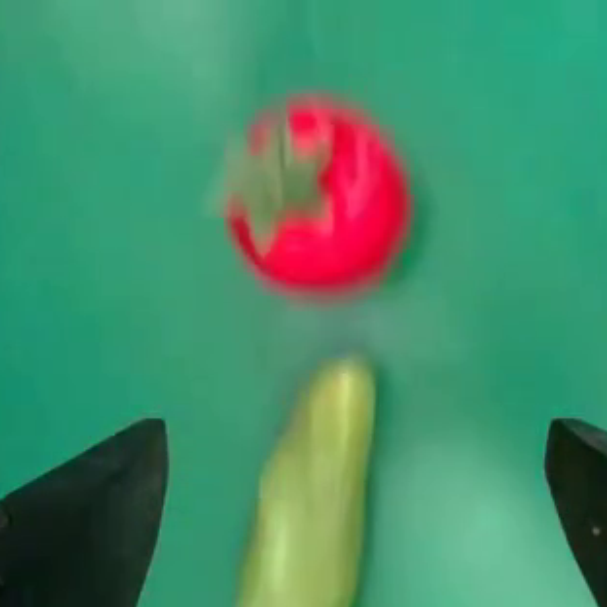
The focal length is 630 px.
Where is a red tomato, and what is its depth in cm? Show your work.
Position in the image: (320, 193)
Opposite edges: (234, 178), (408, 213)
Span in the image = √((408 - 234)² + (213 - 178)²) = 177 px
Physical span ≈ 6.0 cm
Distance from the camera = focal length × physical span / span in the image = 630 × 6.0 / 177 = 21.4 cm
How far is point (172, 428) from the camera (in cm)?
28.8
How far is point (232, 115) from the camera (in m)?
0.279
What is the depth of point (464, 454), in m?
0.255
